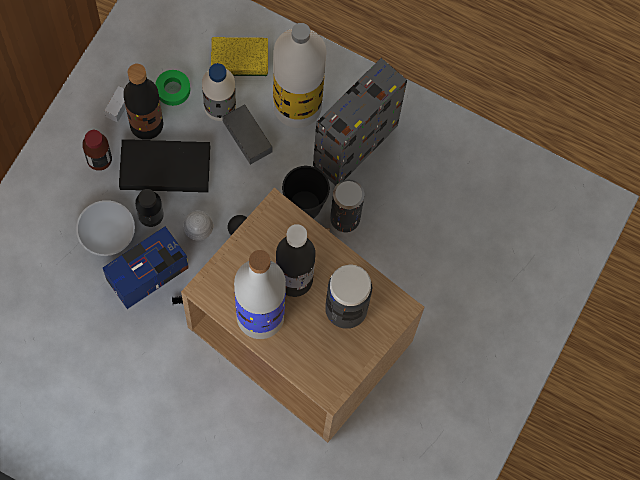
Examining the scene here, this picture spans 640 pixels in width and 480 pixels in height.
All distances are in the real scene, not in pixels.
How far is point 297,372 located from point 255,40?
694 mm

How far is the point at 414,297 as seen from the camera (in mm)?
2800

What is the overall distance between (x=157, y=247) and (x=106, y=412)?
0.29m

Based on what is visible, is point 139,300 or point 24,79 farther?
point 24,79

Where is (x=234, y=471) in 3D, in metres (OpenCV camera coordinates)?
(-0.143, 0.388, 2.698)

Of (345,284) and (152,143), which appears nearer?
(345,284)

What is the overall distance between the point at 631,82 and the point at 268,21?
1177 mm

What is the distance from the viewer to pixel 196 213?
278.5 cm

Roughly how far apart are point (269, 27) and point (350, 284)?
0.71 meters

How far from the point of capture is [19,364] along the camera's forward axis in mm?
2742

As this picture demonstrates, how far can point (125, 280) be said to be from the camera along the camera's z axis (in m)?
2.71

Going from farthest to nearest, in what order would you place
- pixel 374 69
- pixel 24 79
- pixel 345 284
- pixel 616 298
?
pixel 616 298, pixel 24 79, pixel 374 69, pixel 345 284

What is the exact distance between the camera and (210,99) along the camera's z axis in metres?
2.80

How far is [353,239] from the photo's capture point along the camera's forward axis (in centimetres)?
282.9

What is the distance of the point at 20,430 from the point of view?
2708 mm

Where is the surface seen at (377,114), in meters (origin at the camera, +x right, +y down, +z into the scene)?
(0.096, -0.211, 2.704)

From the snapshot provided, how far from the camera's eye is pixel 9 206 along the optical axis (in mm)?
2828
